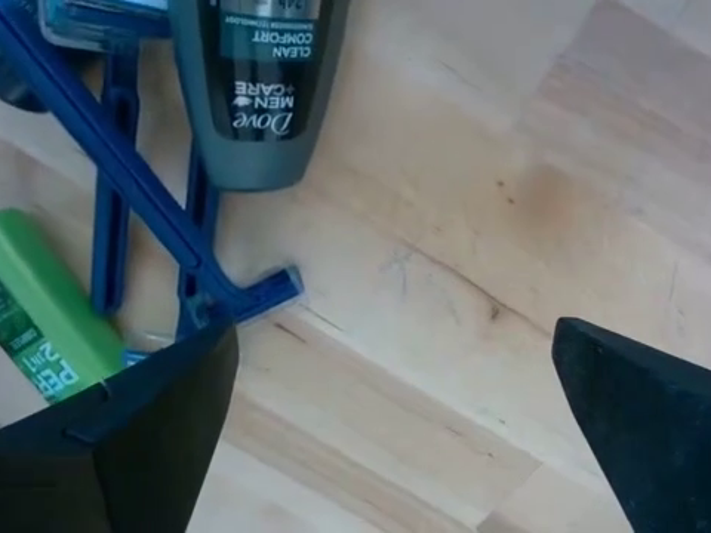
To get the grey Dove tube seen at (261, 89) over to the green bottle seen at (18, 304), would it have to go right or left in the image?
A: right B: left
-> B
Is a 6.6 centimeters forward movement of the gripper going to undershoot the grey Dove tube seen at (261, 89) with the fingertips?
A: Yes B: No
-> B
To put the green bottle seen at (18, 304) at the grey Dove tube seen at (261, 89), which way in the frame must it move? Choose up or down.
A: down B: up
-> B
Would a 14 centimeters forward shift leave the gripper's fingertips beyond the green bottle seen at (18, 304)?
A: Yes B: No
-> A
